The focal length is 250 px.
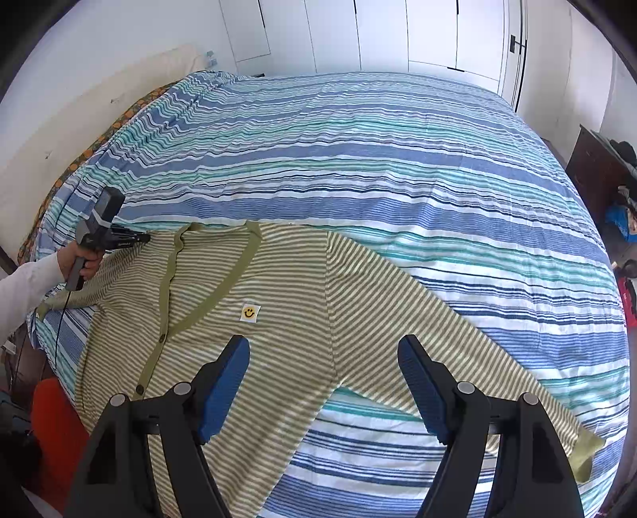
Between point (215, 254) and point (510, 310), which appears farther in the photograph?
point (215, 254)

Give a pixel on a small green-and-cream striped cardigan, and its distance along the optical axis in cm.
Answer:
(286, 302), 30.9 cm

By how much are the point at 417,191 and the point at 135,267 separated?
555mm

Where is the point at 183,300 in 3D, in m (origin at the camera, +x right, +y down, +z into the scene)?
(-0.204, 0.038, 0.337)

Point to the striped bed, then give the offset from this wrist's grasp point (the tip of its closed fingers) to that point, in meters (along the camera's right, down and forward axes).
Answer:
[398, 159], offset (0.163, -0.271, 0.313)

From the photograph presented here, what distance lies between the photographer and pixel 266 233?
0.377m

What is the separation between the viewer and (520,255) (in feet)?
0.926

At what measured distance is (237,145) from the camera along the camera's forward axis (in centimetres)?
61.1

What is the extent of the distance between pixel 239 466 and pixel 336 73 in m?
1.493

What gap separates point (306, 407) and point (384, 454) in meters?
0.096

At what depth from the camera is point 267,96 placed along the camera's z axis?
0.880 metres

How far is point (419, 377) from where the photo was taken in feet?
0.284

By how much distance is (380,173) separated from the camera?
418 mm

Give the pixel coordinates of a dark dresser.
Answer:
(593,175)

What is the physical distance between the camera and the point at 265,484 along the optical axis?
0.600ft

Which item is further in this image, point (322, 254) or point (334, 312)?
point (322, 254)

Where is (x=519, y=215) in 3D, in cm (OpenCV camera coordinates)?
(36.2, -10.7, 32.2)

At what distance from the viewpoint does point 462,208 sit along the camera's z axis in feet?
1.139

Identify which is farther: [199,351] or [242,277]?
[242,277]

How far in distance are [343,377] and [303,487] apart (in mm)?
132
